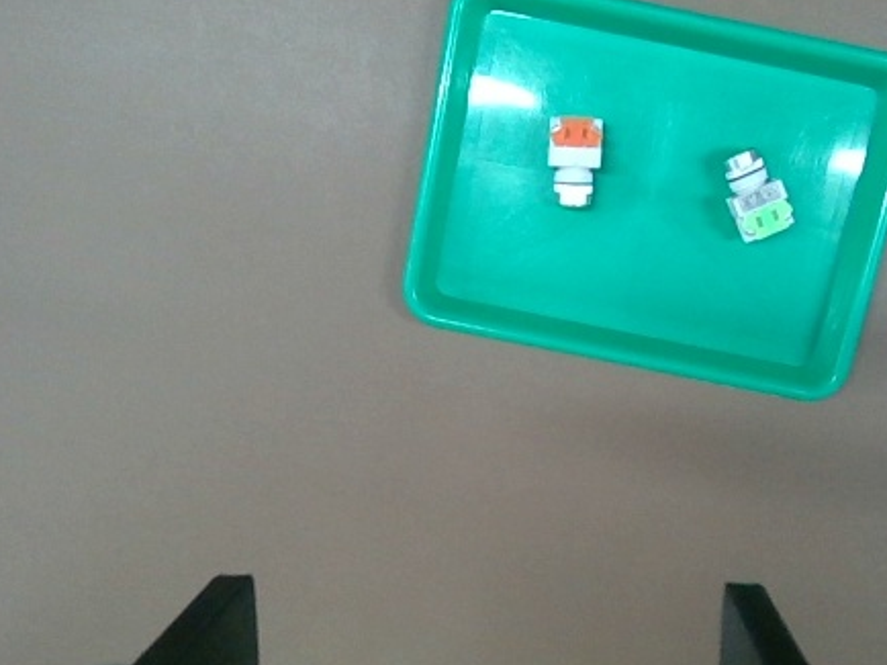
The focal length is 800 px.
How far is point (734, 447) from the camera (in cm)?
62.9
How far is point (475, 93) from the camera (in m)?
0.582
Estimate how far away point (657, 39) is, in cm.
56.8
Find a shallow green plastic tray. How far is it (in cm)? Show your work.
Position in the image: (644, 279)
Edges: (430, 142), (885, 233)
Apparent size = sqrt((885 - 430)^2 + (233 - 142)^2) = 464 px
True size ≈ 33.4 cm
Distance from the camera = focal length * true size / apparent size = 800 * 33.4 / 464 = 57.6 cm
